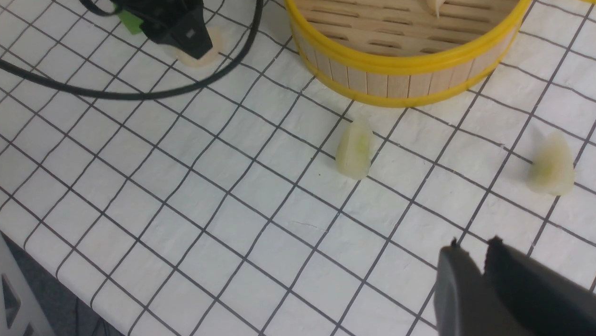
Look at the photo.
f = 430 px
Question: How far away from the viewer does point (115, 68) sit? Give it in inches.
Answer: 19.0 in

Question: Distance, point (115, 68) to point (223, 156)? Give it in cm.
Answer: 17.8 cm

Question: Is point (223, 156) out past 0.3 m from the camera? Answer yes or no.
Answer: yes

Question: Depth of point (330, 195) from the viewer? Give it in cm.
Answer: 38.0 cm

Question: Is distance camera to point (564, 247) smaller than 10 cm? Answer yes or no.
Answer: no

